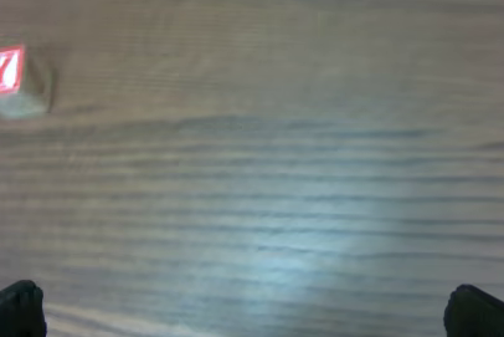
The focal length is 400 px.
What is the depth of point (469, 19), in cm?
23.9
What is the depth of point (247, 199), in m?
0.221
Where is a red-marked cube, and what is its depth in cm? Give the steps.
Location: (11, 87)
Opposite edges: (11, 47), (11, 117)
Size in pixels = 117 - 47 = 70 px
Real size ~ 4.3 cm
Depth = focal length * real size / size in pixels = 400 * 4.3 / 70 = 24.6 cm
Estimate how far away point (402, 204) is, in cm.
21.0
